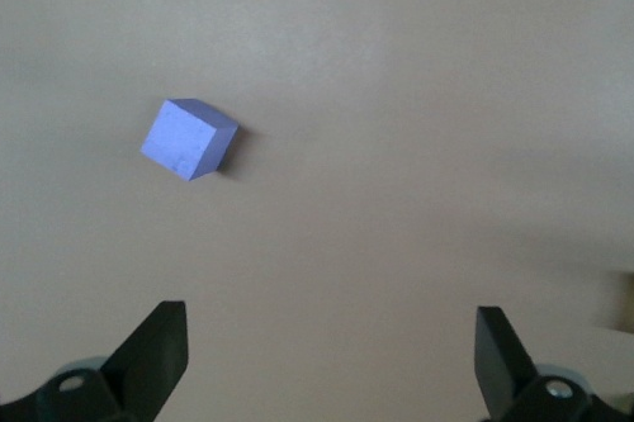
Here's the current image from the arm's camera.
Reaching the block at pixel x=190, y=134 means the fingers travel 0.16 m left, 0.05 m up and 0.32 m forward.
